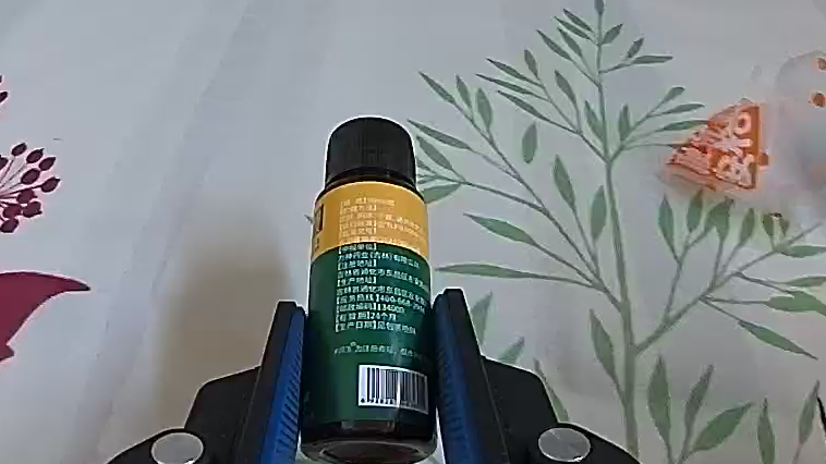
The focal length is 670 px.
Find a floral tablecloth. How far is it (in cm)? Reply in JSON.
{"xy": [98, 78], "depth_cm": 24.0}
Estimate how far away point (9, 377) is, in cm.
14.7
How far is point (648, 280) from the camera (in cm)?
17.2
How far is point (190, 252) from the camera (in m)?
0.179
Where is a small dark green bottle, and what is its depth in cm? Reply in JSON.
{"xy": [367, 285], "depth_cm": 11.2}
